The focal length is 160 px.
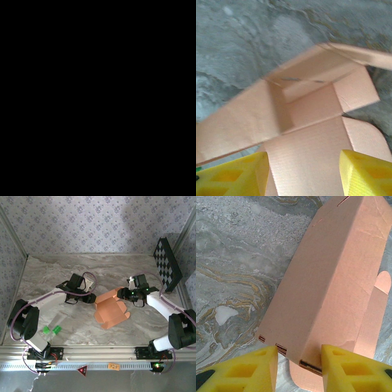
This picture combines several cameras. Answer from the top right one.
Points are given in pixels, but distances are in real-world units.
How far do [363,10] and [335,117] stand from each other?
119mm

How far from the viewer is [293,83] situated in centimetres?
13.6

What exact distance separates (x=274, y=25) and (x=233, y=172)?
0.219 metres

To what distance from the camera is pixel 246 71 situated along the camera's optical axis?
0.922 ft

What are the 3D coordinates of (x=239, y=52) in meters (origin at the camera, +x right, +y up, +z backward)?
(-0.098, 0.082, -0.293)

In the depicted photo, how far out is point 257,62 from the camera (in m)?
0.263

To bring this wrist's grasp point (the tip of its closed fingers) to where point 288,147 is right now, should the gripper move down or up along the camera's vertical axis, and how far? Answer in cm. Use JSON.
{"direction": "down", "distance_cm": 3.6}

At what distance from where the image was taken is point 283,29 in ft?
0.748

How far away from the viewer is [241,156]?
29.8 cm

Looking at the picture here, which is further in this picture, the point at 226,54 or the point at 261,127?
the point at 226,54

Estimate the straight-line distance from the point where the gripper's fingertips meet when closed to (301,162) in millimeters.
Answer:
131

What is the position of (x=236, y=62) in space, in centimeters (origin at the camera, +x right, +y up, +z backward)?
(-10.7, 6.5, -30.0)

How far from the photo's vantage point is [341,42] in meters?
0.176

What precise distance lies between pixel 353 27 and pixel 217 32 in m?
0.288

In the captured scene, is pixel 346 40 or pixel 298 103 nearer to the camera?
pixel 346 40

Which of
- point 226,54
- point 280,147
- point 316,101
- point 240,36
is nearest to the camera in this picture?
point 316,101

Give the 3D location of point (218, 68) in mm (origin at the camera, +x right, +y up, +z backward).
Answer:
(-157, 62, -339)

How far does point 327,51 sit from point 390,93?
98 millimetres

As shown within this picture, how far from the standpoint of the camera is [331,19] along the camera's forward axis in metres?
0.184

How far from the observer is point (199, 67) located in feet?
1.285

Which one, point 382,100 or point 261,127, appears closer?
point 261,127

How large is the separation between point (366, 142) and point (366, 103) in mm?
42

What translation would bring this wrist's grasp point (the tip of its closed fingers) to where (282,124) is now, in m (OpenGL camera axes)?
(-0.014, 0.018, -0.011)

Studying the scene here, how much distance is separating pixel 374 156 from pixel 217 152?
0.153 metres

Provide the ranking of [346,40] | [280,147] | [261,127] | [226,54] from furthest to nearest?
1. [226,54]
2. [280,147]
3. [346,40]
4. [261,127]

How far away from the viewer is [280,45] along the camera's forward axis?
0.763 feet

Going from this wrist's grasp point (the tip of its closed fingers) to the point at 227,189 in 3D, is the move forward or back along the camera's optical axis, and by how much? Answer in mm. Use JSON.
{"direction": "back", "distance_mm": 35}
